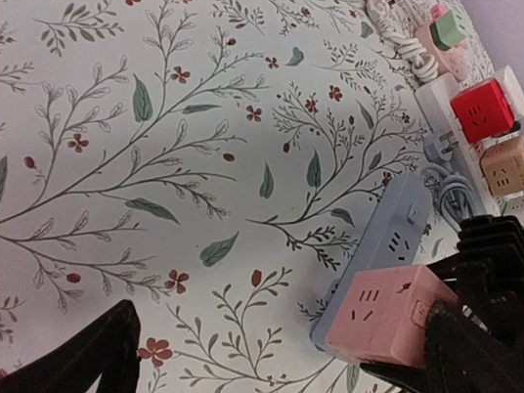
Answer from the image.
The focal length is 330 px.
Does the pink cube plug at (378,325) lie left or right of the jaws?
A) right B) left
A
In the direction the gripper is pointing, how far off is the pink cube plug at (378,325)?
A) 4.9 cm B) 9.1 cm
A
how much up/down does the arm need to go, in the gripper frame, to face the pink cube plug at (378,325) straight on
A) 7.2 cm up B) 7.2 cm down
B
